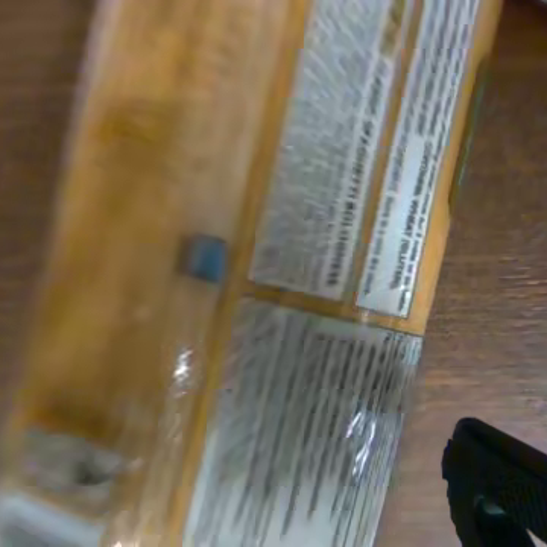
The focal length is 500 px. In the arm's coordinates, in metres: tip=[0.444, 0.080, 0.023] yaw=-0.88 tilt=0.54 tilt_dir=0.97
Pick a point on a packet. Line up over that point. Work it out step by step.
Packet: at (330, 228)
Going straight down, the gripper lands at: (205, 445)
Error right in the picture ≈ 0.024 m
Error up in the picture ≈ 0.044 m
Picture right, in the arm's axes = (cos(yaw), sin(yaw)) = (cos(-0.88), sin(-0.88)) = (0.637, -0.771)
Picture up, in the arm's axes = (-sin(yaw), cos(yaw)) = (0.771, 0.637)
Move = error right × picture right + error up × picture up = 0.024 × (0.637, -0.771) + 0.044 × (0.771, 0.637) = (0.049, 0.010) m
Target = tip + move = (0.444, 0.080) + (0.049, 0.010) = (0.493, 0.090) m
Length of the move = √(0.049² + 0.010²) = 0.050 m
Lined up before moving (within 0.02 m)? 0.050 ≥ 0.02, so no
